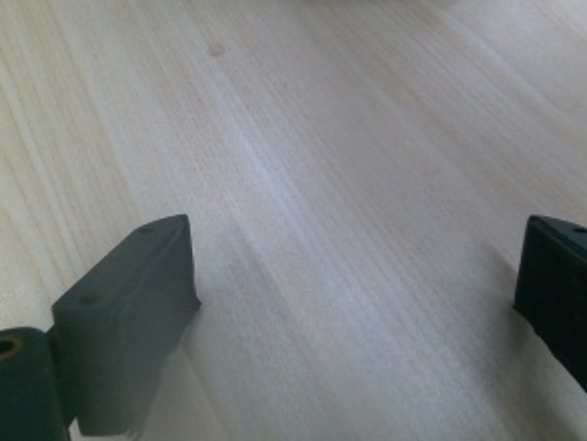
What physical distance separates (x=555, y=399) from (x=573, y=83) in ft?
0.33

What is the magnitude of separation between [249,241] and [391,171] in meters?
0.04

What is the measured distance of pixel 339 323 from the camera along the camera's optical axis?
0.336 feet

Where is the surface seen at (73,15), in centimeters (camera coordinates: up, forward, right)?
(7.4, 16.0, -7.9)

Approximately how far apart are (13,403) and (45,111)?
11.3 centimetres

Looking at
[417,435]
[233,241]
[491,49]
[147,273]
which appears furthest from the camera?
[491,49]

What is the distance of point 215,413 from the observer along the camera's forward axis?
9.5cm

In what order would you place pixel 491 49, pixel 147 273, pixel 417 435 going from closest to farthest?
pixel 147 273 → pixel 417 435 → pixel 491 49

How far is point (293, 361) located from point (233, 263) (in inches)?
1.12

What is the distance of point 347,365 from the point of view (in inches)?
3.85

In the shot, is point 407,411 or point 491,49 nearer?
point 407,411

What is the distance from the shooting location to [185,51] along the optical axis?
0.486 ft

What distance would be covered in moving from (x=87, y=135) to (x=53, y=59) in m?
0.04

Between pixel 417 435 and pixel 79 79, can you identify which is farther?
pixel 79 79

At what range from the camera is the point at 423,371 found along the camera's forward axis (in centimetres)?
9.6

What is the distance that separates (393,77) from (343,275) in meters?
0.07

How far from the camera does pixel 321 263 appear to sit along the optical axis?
0.11 m

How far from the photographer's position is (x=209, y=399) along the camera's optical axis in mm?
96

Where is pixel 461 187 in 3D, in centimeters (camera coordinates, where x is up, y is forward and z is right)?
(0.9, 11.8, 4.7)

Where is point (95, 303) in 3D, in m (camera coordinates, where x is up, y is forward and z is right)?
(-0.011, 0.060, -0.027)

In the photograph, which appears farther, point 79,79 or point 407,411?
point 79,79

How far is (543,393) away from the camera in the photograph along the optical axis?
9.3 cm

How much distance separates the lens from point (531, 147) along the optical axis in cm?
12.3
